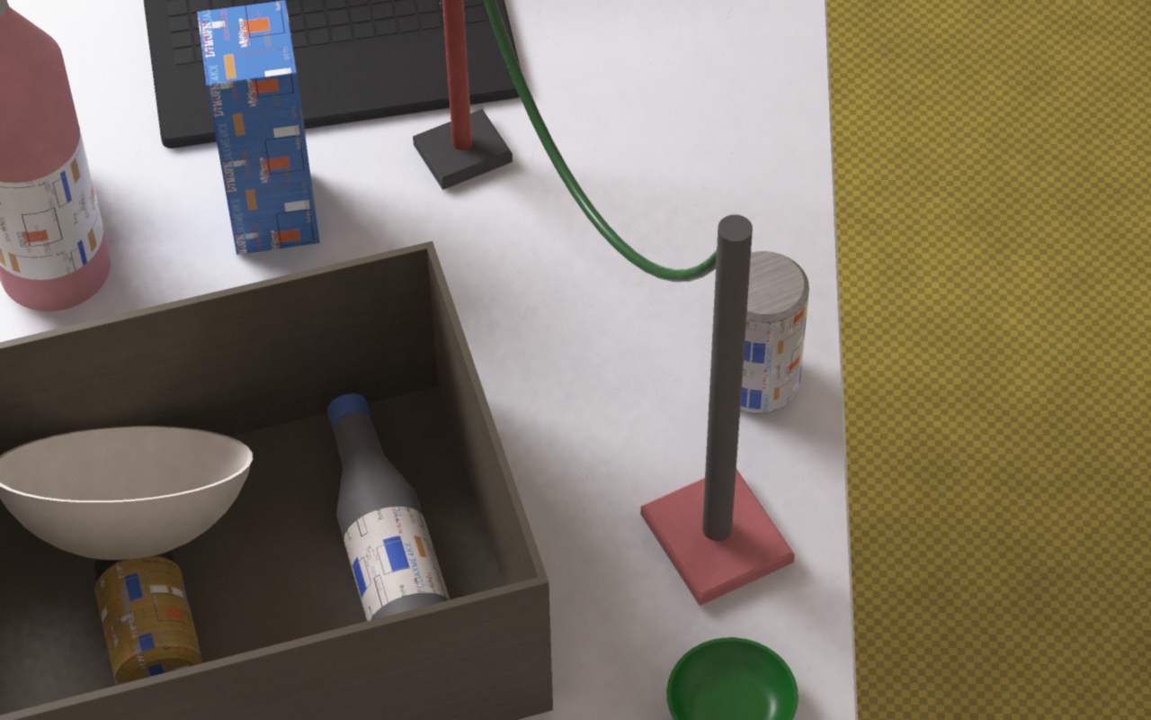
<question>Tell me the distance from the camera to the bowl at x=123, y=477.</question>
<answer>Approximately 198cm.</answer>
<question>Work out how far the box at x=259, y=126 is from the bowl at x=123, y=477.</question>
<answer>Approximately 28cm.</answer>
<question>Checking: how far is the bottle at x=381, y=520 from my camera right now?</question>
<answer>Approximately 192cm.</answer>
